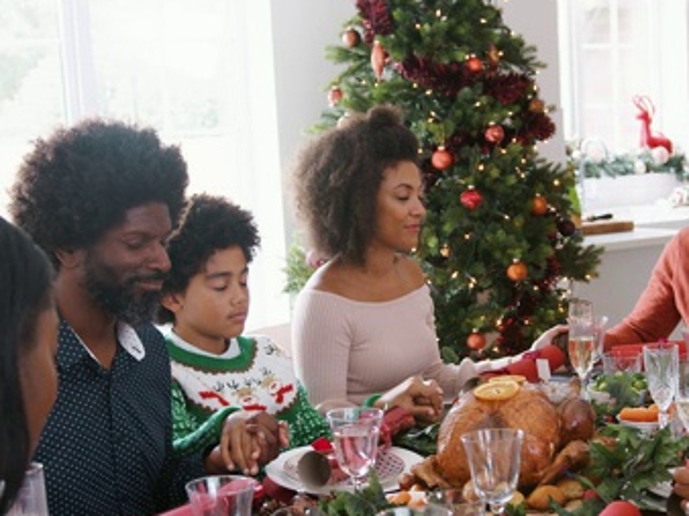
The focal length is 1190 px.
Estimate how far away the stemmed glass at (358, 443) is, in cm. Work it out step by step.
Edges: (355, 406), (355, 490)
Real size ≈ 12.7 cm
Size in the image = 490 − 406 = 84 px
Distance = focal length × real size ÷ size in the image = 1190 × 12.7 ÷ 84 = 179.9 cm
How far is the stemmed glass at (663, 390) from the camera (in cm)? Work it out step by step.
Edges: (661, 343), (661, 427)
Real size ≈ 14.9 cm
Size in the image = 427 − 343 = 84 px
Distance = focal length × real size ÷ size in the image = 1190 × 14.9 ÷ 84 = 211.1 cm
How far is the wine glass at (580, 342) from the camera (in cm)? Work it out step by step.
Edges: (580, 299), (584, 385)
Real size ≈ 18.2 cm
Size in the image = √((584 − 580)² + (385 − 299)²) = 86 px
Distance = focal length × real size ÷ size in the image = 1190 × 18.2 ÷ 86 = 251.8 cm
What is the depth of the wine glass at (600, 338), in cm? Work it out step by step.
Edges: (604, 315), (595, 362)
Real size ≈ 10.5 cm
Size in the image = √((604 − 595)² + (362 − 315)²) = 48 px
Distance = focal length × real size ÷ size in the image = 1190 × 10.5 ÷ 48 = 260.3 cm
